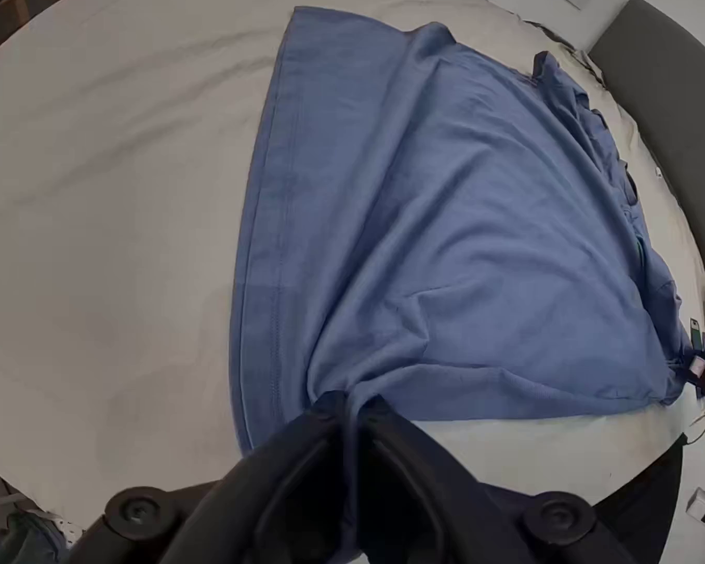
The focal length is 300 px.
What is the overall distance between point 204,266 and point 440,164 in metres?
0.190

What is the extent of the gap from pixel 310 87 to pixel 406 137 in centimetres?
9.9

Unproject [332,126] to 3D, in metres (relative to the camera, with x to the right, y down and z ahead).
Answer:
(-0.016, -0.123, 0.213)

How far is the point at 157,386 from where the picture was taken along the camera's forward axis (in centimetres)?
12.5

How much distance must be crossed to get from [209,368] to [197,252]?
0.217 feet

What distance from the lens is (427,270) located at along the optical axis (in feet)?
0.628

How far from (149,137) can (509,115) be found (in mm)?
382

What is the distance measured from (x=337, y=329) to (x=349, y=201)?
0.272 ft

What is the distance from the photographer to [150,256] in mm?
146

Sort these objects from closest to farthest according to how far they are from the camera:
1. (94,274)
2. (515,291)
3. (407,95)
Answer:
(94,274), (515,291), (407,95)

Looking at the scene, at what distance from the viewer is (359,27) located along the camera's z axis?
30.2 centimetres

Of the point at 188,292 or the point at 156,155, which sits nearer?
the point at 188,292

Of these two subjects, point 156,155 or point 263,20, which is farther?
point 263,20

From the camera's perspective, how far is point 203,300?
14.7 centimetres

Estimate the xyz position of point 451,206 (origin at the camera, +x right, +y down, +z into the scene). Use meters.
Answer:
(0.076, -0.057, 0.212)

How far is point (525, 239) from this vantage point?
22.6 centimetres

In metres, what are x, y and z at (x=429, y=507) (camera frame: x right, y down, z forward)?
(0.017, 0.051, 0.053)

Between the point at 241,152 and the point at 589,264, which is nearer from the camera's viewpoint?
the point at 241,152

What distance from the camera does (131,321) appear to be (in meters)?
0.131

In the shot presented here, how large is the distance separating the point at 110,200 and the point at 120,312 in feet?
0.265

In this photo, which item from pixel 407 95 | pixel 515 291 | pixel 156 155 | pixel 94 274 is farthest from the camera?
pixel 407 95

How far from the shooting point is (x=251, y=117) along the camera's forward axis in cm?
19.9

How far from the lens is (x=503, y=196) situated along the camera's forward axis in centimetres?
23.4
